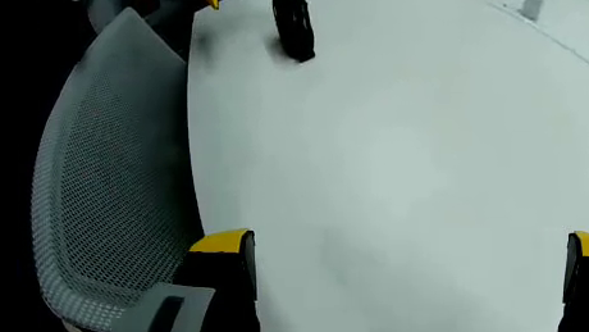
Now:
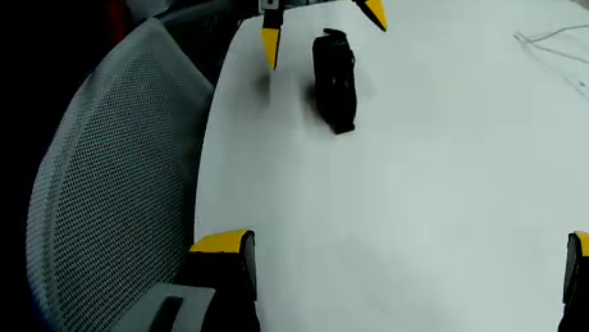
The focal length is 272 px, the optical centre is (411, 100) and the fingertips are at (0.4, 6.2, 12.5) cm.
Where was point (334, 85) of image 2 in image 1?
[295, 22]
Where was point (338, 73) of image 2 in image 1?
[297, 12]
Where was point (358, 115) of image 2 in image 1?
[316, 47]
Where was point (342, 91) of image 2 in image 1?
[301, 29]
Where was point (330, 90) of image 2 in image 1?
[292, 30]
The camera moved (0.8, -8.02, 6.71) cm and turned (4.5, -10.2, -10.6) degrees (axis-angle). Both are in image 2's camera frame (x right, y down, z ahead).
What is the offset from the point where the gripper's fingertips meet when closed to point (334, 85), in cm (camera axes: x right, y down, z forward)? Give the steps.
Match in image 1: (295, 22)
Lens distortion: too large to triangulate
Depth ≈ 29.5 cm
Right of the camera ≈ -8.5 cm
Down from the camera ≈ -1.7 cm
Offset = (right, down, depth) − fingertips = (-8.5, -1.7, 29.5) − (0.4, 6.2, 12.5) = (-8.9, -7.9, 17.0) cm
Between the fingers? no
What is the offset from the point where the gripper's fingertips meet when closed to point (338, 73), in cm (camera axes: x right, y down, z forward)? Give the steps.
Match in image 1: (297, 12)
Lens distortion: too large to triangulate
Depth ≈ 29.4 cm
Right of the camera ≈ -8.1 cm
Down from the camera ≈ -3.0 cm
Offset = (right, down, depth) − fingertips = (-8.1, -3.0, 29.4) − (0.4, 6.2, 12.5) = (-8.5, -9.2, 16.9) cm
Between the fingers? no
